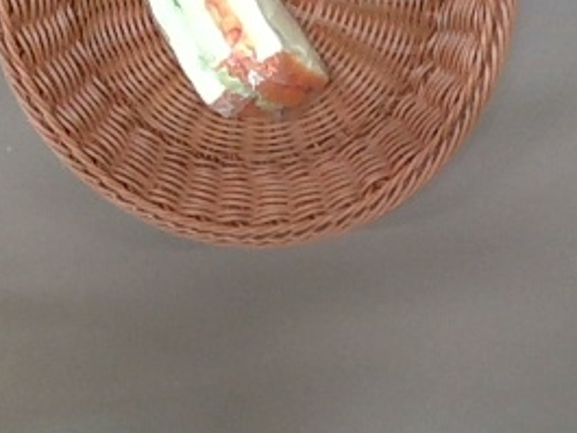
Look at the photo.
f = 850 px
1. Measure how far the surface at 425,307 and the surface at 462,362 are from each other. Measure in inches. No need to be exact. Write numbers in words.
Two inches
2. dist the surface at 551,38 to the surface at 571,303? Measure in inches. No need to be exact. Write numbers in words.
Seven inches
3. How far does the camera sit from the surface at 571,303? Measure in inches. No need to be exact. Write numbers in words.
Twenty-three inches
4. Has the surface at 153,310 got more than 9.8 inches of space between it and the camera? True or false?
True
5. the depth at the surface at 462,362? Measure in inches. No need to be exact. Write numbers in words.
Twenty-three inches
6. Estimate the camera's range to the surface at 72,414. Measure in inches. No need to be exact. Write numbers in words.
Twenty-five inches
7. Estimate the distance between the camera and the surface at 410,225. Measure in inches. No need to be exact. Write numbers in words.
Twenty-two inches
